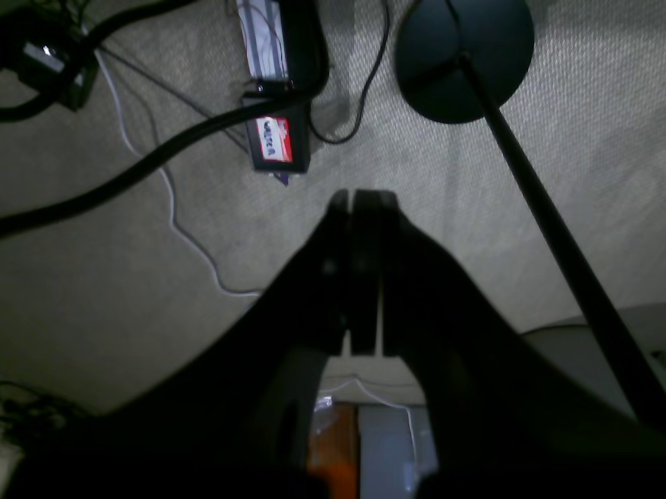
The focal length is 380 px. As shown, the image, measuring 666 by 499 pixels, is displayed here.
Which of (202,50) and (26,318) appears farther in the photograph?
(26,318)

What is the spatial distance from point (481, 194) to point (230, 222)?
0.923 ft

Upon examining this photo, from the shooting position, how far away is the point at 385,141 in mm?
369

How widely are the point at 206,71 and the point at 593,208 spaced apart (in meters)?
0.422

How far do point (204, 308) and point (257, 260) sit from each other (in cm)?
12.5

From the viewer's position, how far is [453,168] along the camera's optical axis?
15.11 inches

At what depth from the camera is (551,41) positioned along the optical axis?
0.980 feet

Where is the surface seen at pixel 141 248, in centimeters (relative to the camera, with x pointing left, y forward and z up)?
(22.6, 47.7, 0.1)

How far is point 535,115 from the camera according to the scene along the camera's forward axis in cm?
34.0

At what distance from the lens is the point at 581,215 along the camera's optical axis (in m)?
0.411

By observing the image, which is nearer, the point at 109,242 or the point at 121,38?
the point at 121,38

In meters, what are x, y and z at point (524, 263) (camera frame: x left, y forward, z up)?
(-0.247, 0.467, -0.017)

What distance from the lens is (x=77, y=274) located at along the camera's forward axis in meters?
0.511

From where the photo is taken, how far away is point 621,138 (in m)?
0.349

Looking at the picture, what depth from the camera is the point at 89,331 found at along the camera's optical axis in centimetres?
59.1

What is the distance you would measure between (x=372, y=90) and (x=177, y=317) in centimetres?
41.4

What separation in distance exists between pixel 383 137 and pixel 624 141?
0.794 feet

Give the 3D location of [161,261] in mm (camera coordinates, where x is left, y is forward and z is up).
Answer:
(208, 490, -15)

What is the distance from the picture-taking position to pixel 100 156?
1.303 feet

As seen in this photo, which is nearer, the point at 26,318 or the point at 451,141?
the point at 451,141

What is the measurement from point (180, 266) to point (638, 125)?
52.9cm
